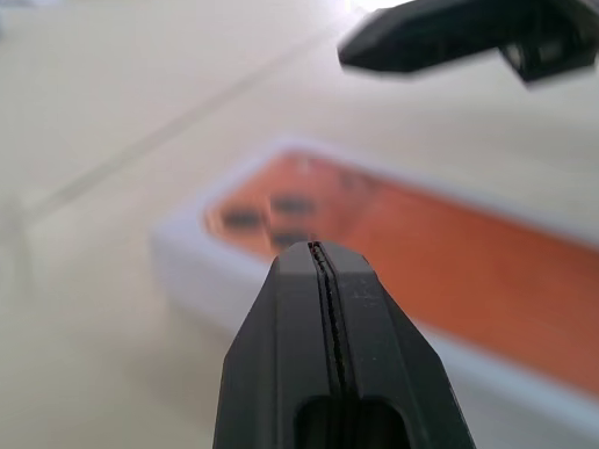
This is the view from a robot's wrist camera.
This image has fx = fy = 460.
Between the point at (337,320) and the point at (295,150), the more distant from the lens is the point at (295,150).
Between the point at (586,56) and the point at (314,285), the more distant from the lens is the point at (586,56).
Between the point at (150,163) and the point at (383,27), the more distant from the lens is the point at (150,163).
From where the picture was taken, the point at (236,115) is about 31.4 cm away.
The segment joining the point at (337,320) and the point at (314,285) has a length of 0.8 cm.
